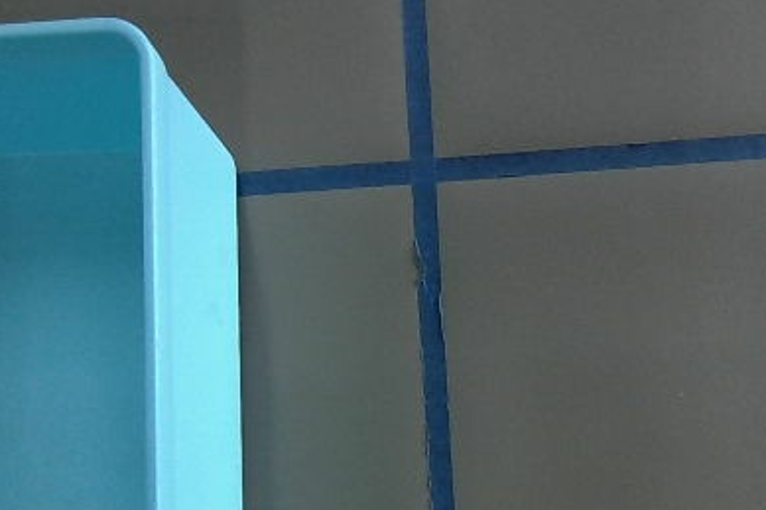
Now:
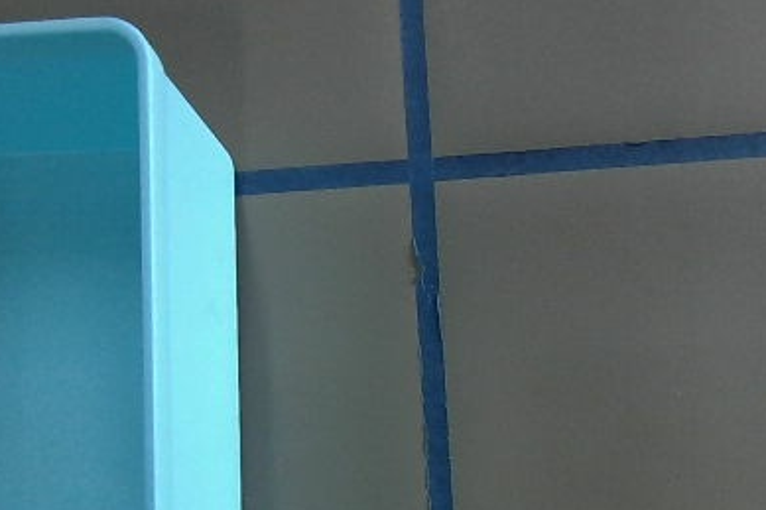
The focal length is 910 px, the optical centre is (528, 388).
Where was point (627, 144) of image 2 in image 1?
[629, 146]
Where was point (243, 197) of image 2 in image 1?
[245, 198]
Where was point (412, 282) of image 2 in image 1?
[414, 283]
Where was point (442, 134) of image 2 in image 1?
[444, 135]
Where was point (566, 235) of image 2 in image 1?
[568, 236]
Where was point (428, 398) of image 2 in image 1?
[429, 400]
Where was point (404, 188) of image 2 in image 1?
[406, 188]
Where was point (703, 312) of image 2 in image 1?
[705, 313]
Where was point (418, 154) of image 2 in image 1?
[420, 155]
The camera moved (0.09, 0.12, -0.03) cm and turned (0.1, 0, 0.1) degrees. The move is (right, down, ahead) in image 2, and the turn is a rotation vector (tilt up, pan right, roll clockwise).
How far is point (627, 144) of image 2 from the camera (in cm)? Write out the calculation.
Match in image 1: (629, 146)
Lens distortion: small
With the camera's turn undone = (629, 146) rotated by (-0.1, 0, -0.1) degrees = (629, 148)
Parallax in y = 148 - 144 = 4 px, too small to triangulate
Depth: about 38.1 cm
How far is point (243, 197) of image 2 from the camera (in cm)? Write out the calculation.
Match in image 1: (245, 198)
Lens distortion: small
With the camera's turn undone = (245, 198) rotated by (-0.1, 0, -0.1) degrees = (245, 200)
Parallax in y = 200 - 197 = 3 px, too small to triangulate
Depth: about 38.3 cm
